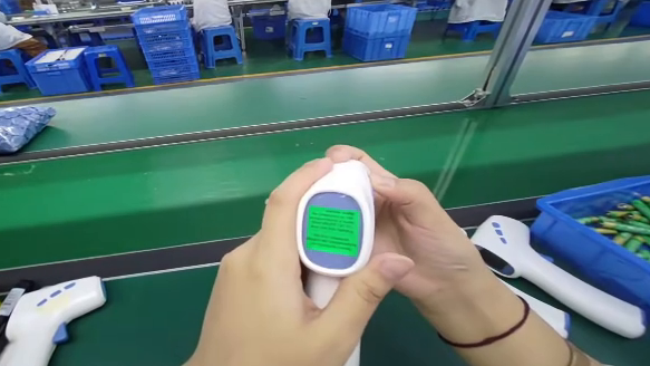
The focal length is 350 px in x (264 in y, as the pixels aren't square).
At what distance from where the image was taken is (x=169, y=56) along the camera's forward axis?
2759 mm

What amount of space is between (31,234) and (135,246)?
16.3 centimetres

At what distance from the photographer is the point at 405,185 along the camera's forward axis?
0.707ft

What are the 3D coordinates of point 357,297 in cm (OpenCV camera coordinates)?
(1.1, 6.2, 17.0)

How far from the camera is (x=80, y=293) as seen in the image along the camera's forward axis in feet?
1.153

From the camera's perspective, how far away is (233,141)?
2.034 feet

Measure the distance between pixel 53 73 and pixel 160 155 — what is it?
3.243 metres

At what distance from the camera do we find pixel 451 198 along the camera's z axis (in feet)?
3.840

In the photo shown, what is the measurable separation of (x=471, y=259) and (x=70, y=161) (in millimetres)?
601

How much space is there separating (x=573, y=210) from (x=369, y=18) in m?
3.499

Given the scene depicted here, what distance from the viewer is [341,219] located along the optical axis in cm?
17.2

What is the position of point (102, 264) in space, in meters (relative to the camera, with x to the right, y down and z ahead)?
(-0.265, 0.135, 0.396)

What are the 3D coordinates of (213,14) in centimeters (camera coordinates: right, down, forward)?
(-107.7, -226.2, 305.4)

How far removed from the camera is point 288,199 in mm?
173

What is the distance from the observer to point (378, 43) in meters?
3.444

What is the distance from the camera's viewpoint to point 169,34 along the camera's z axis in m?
2.534
